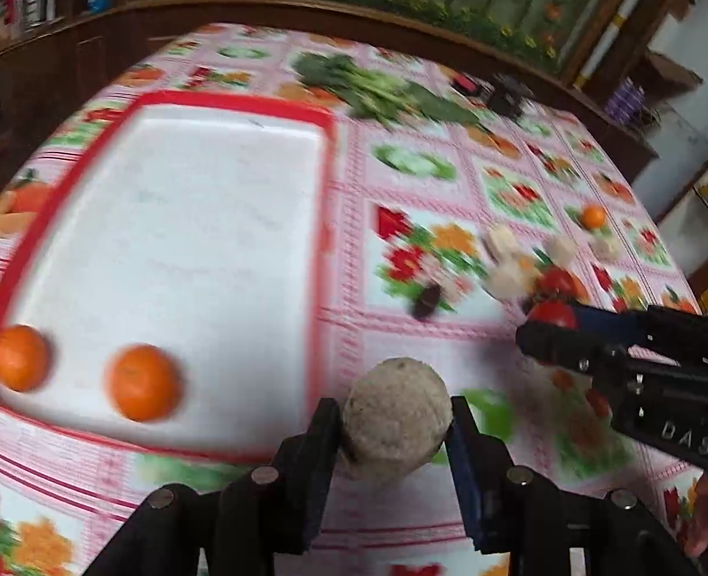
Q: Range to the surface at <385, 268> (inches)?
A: Looks like 9 inches.
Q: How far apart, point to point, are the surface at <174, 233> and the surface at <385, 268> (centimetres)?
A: ~15 centimetres
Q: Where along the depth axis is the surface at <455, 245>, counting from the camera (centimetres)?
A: 27 centimetres, roughly.
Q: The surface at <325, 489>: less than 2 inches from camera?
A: No
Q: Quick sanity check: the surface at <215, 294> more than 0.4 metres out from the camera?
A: No
